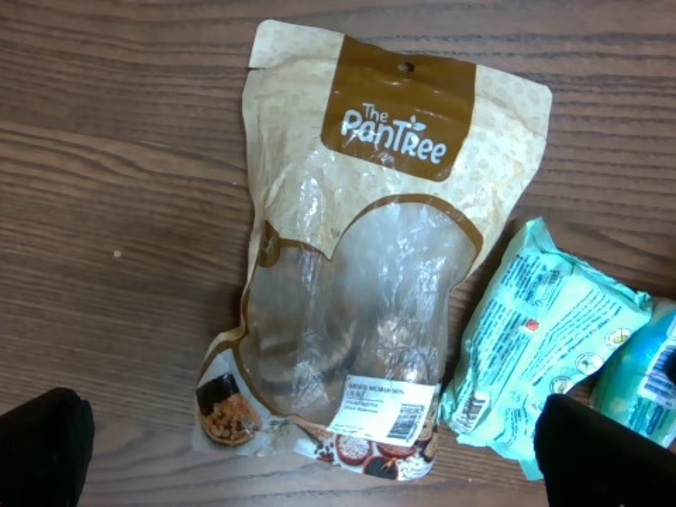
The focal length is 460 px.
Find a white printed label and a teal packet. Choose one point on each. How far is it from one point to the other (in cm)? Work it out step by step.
White printed label: at (385, 406), depth ≈ 22.9 cm
Teal packet: at (556, 314), depth ≈ 22.6 cm
Difference in the image plane ≈ 9.7 cm
Depth difference = 22.9 - 22.6 = 0.3 cm
Total distance = sqrt(difference in the image plane^2 + depth difference^2) = sqrt(9.7^2 + 0.3^2) = 9.7 cm
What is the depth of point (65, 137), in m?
0.242
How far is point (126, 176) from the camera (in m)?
0.245
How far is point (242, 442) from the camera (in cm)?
23.9
